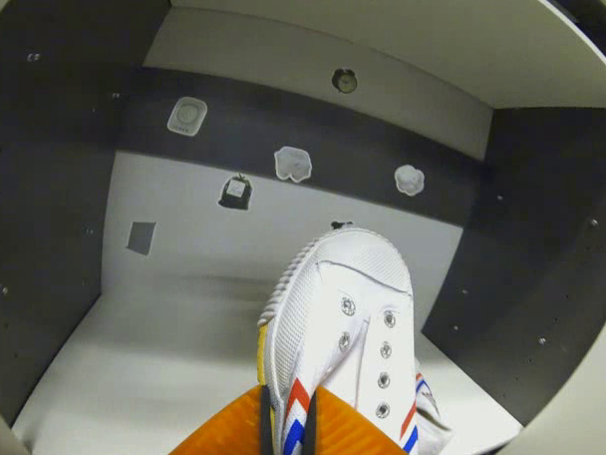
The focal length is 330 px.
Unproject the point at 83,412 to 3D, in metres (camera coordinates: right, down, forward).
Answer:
(-0.166, 0.156, 0.158)

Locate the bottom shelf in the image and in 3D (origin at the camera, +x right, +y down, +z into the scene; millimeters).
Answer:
(150, 375), at (-137, 149, 232)

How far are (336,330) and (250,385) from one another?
6.68 inches

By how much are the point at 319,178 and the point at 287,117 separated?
8.6 centimetres

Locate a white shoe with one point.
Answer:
(345, 316)

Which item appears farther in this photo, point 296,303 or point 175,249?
point 175,249

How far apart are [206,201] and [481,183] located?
361 mm

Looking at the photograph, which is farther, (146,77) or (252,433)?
(146,77)

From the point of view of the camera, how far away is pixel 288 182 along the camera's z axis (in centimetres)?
35.3

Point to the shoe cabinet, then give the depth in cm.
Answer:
(50, 186), 17.4 cm

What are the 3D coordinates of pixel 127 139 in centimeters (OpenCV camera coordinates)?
(-19.3, -11.5, 30.2)

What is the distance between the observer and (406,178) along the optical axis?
14.81 inches

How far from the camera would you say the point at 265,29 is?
29.5 centimetres

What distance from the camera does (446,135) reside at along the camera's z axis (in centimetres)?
37.1

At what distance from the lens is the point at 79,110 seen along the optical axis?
0.185m

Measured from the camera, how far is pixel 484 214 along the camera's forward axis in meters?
0.376

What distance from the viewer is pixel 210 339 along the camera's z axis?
31.9 cm

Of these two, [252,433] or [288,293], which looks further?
[288,293]

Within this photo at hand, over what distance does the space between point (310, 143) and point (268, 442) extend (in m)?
0.325

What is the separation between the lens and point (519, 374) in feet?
0.832
